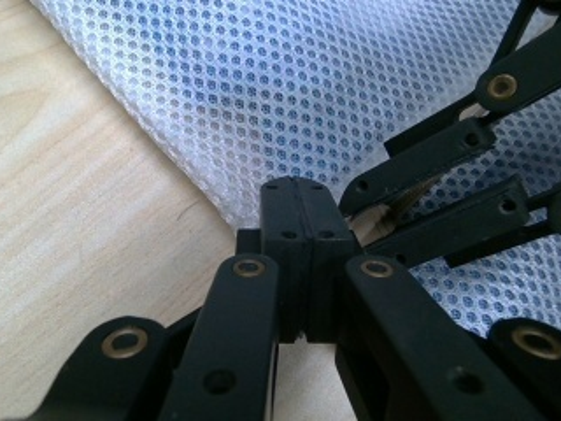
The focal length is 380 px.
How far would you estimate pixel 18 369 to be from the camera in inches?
3.63

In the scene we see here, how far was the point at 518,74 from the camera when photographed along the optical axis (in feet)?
0.27

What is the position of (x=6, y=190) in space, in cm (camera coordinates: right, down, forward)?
(-7.9, -0.6, 10.5)

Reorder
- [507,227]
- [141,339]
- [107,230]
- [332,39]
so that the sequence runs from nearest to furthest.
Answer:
[141,339], [507,227], [107,230], [332,39]

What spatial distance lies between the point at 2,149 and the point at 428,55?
14.4 cm

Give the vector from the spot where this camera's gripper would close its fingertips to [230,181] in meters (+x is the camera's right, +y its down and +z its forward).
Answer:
(-0.020, -0.011, 0.000)

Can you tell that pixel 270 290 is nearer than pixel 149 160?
Yes

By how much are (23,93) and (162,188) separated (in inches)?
2.11

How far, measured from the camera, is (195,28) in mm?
121

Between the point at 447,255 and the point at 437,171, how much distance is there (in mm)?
24

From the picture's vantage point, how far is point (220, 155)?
11.4 cm

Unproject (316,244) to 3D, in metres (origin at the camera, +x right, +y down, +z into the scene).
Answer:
(0.006, 0.006, 0.064)

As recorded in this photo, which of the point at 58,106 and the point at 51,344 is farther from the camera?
the point at 58,106

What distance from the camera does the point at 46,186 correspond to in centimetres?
10.8

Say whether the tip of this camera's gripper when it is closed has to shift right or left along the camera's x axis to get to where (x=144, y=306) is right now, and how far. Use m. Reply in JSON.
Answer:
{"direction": "left", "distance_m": 0.043}

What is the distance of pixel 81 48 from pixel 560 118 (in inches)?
6.20

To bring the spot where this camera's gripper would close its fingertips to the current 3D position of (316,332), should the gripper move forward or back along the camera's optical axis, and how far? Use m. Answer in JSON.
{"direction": "back", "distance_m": 0.040}

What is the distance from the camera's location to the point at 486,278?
0.11 m

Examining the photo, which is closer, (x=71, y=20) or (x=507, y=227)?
(x=507, y=227)

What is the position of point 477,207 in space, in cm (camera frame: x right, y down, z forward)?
(4.4, -0.1, 8.7)

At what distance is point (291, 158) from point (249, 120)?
0.70 inches

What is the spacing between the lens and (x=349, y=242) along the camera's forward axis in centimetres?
6.5

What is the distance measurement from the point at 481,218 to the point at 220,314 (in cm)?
6.6

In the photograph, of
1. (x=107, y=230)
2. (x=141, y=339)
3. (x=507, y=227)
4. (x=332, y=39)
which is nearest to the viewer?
(x=141, y=339)

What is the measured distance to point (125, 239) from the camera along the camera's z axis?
0.11 m

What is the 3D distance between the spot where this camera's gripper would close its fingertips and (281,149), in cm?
2.2

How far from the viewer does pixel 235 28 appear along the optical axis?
123 millimetres
